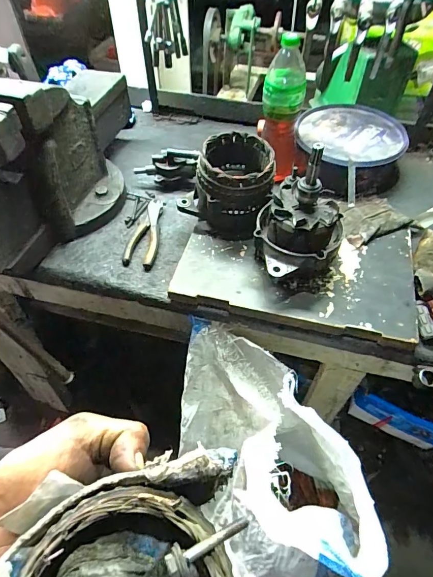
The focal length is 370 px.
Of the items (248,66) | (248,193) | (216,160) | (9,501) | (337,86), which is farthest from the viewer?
(248,66)

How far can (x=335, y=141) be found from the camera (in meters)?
0.772

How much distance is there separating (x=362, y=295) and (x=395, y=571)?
3.294 ft

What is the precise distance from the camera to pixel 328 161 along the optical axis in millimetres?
725

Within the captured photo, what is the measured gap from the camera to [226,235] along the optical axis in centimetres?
67.9

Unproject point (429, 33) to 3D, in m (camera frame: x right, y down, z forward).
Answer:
(0.592, -0.708, 1.035)

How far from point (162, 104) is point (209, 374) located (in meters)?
0.737

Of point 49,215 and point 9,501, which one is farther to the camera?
point 49,215

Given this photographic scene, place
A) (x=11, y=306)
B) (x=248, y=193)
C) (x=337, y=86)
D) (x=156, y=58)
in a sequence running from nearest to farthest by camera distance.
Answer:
(x=248, y=193), (x=156, y=58), (x=11, y=306), (x=337, y=86)

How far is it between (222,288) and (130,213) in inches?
10.92

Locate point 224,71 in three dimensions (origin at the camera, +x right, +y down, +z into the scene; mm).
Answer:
(27, -706, 1210)

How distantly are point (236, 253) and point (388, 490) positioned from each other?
0.917m

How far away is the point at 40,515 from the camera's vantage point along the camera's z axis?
208mm

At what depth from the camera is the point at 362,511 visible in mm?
486

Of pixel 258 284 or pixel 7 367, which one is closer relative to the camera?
pixel 258 284

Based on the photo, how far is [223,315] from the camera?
61.3cm

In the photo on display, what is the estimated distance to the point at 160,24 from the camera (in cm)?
75.7

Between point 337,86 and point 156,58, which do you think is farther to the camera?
point 337,86

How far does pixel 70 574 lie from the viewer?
0.619ft

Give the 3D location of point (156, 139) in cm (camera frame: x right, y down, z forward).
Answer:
(-15.4, -38.4, 96.0)

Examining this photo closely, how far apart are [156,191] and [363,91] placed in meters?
0.578

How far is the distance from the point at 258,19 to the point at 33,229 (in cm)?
97.3

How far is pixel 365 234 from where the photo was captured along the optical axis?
0.666 m
